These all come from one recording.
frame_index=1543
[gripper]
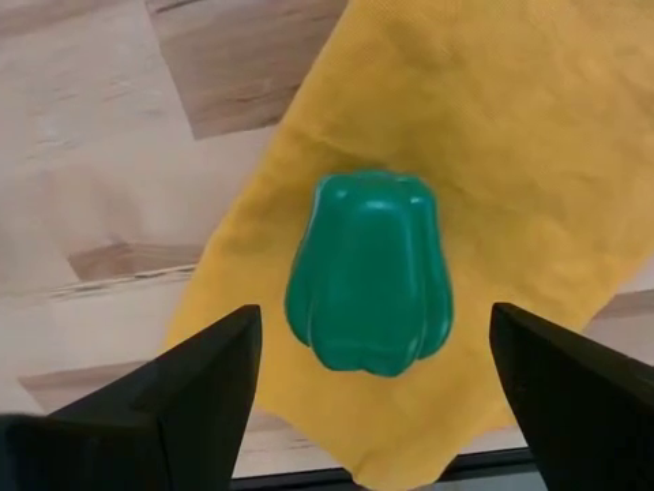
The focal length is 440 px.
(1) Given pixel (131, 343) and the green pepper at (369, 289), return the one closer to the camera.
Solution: green pepper at (369, 289)
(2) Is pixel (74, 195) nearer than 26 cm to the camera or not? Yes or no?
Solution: yes
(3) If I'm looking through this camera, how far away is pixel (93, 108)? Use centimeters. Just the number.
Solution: 13.4
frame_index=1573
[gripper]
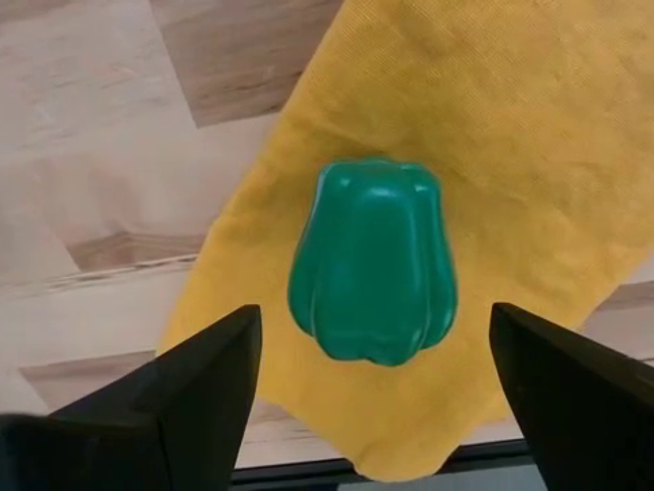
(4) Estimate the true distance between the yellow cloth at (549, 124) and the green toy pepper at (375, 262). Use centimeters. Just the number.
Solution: 6.2
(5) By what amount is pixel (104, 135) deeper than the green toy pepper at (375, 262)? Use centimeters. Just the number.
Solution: 3.0
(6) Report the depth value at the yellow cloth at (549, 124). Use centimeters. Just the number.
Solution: 11.8
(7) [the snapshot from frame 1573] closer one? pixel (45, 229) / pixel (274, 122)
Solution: pixel (274, 122)
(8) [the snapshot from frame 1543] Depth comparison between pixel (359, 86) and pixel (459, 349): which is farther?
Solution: pixel (459, 349)
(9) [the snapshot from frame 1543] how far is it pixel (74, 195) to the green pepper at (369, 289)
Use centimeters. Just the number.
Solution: 10.7
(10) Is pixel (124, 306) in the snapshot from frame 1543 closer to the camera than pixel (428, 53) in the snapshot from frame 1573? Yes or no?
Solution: no
